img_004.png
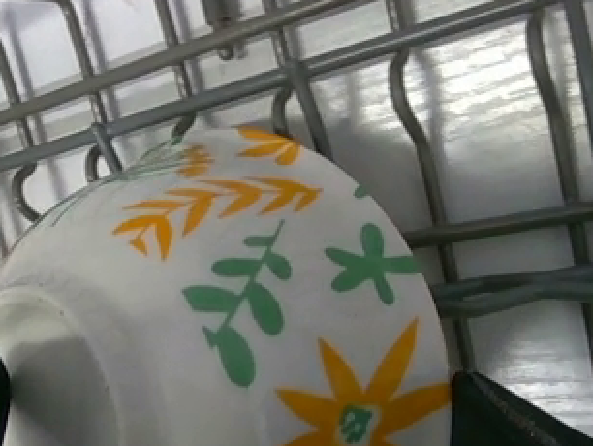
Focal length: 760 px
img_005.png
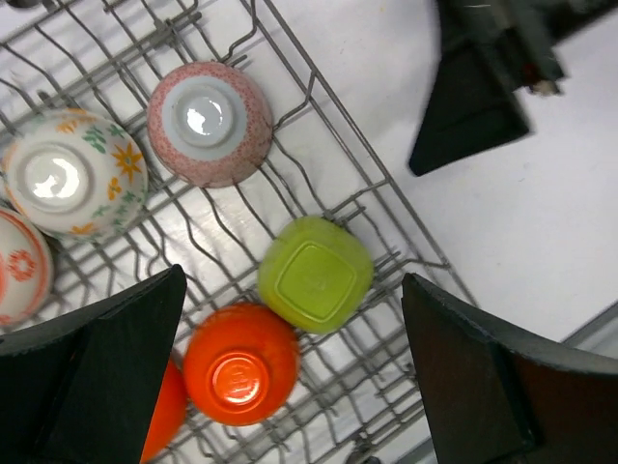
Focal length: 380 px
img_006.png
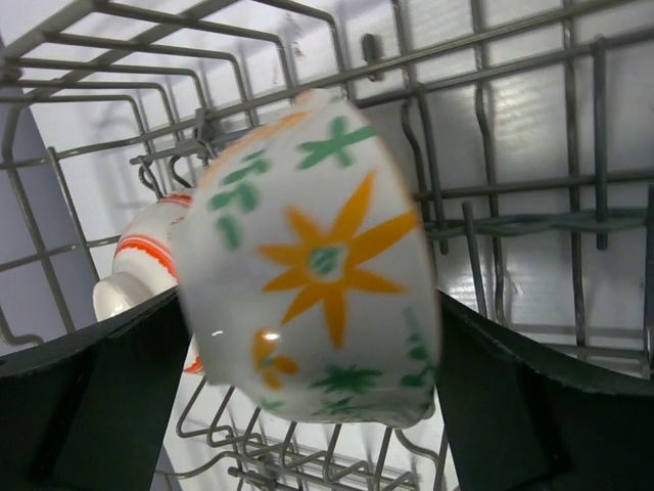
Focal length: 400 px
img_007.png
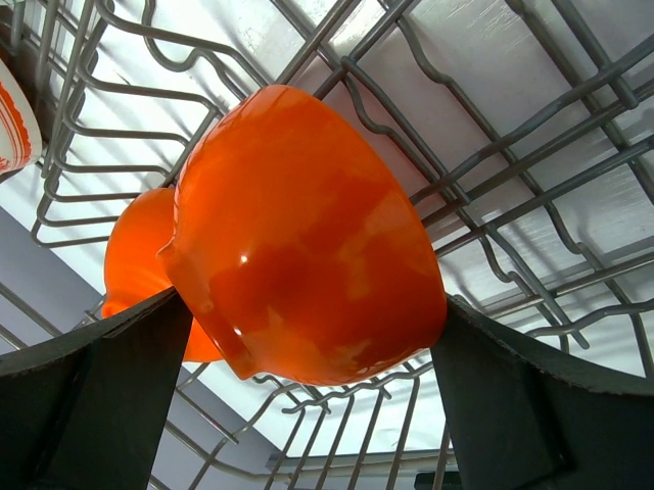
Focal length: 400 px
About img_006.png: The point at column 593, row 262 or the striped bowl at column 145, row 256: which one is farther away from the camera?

The striped bowl at column 145, row 256.

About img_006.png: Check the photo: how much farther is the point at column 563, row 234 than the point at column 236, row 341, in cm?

4.8 centimetres.

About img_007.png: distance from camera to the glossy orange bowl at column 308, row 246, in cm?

10.3 centimetres.

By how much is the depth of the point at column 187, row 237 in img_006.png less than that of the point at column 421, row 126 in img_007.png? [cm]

3.7 centimetres.

